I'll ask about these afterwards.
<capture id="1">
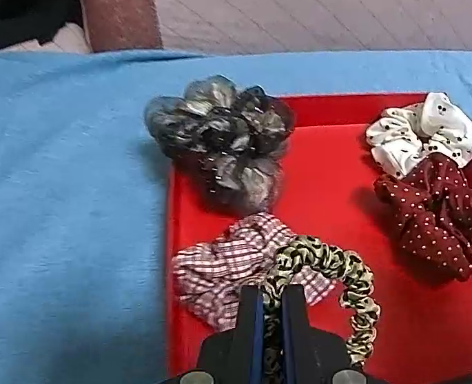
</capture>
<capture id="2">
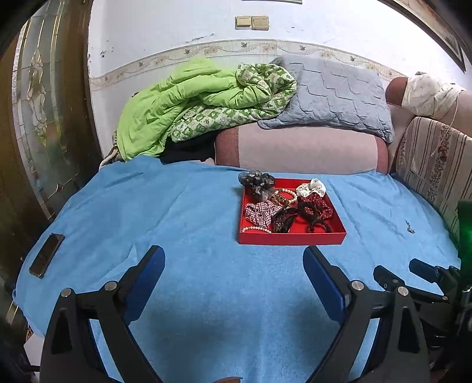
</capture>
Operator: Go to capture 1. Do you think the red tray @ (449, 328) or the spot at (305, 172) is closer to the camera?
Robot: red tray @ (449, 328)
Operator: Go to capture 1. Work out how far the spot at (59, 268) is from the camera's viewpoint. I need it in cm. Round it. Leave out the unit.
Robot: 28
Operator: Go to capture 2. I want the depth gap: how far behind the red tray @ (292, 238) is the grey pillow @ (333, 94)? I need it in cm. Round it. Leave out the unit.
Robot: 24
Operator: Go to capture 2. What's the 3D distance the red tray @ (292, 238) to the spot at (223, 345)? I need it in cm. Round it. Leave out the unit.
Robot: 24
